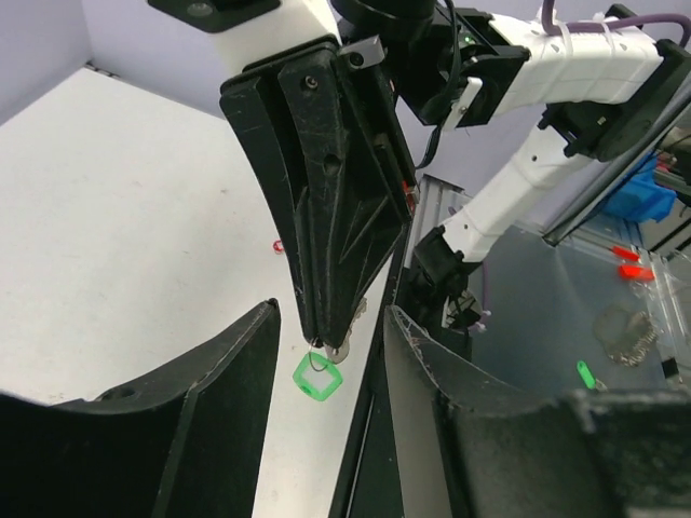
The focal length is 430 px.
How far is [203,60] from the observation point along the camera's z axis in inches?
32.45

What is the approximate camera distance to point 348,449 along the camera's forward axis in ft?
1.774

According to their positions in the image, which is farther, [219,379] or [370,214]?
[370,214]

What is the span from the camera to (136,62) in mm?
865

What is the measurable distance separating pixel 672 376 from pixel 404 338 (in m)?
0.863

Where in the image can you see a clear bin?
(632,334)

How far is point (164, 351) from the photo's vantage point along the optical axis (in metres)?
0.556

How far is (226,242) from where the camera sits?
68.3 cm

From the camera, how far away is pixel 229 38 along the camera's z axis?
0.619 feet

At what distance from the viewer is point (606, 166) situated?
750 mm

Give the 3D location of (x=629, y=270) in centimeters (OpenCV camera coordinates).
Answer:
(59.6, 1.3, 87.3)

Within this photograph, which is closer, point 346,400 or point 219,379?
point 219,379

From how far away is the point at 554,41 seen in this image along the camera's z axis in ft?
1.053

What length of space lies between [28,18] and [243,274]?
577 millimetres

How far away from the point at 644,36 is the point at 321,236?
1.216 ft

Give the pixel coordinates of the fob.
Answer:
[317,380]

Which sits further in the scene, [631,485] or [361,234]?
[361,234]

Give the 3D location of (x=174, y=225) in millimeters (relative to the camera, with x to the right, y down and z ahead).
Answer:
(-271, -62, 678)

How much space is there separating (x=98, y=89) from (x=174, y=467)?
962 millimetres
